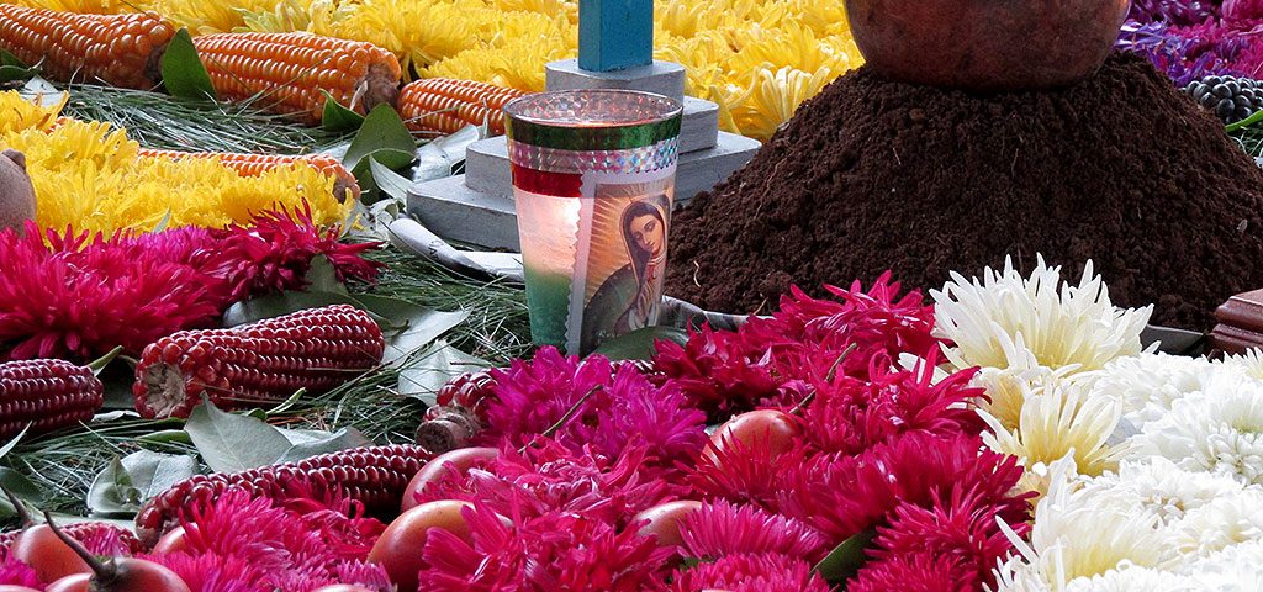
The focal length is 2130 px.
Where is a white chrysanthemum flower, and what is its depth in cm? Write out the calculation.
Position in the image: (1036, 320)
Opposite edges: (935, 312), (1145, 324)
Size in pixels = sqrt((1145 - 935)**2 + (324 - 312)**2) = 210 px
Physical size ~ 7.8 cm
Distance = focal length * physical size / size in pixels = 2130 * 7.8 / 210 = 79.1 cm
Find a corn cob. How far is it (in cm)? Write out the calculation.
Position in the image: (299, 481)
Opposite edges: (137, 514), (432, 455)
Size in pixels = sqrt((432 - 137)**2 + (514 - 455)**2) = 301 px
Physical size ~ 10.8 cm
Distance = focal length * physical size / size in pixels = 2130 * 10.8 / 301 = 76.4 cm
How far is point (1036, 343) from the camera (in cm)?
78.3
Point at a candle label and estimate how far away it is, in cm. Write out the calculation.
Position in the image: (619, 254)
Opposite edges: (591, 350), (639, 173)
Size in pixels = sqrt((639 - 591)**2 + (350 - 173)**2) = 183 px
Physical size ~ 8.2 cm
Distance = focal length * physical size / size in pixels = 2130 * 8.2 / 183 = 95.4 cm
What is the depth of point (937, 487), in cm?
67.1
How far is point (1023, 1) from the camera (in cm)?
106.2
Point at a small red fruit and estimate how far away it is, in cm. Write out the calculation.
Position in the image: (443, 470)
Opposite edges: (403, 493), (493, 448)
Size in pixels = sqrt((493 - 403)**2 + (493 - 448)**2) = 101 px
Physical size ~ 3.6 cm
Distance = focal length * physical size / size in pixels = 2130 * 3.6 / 101 = 75.9 cm
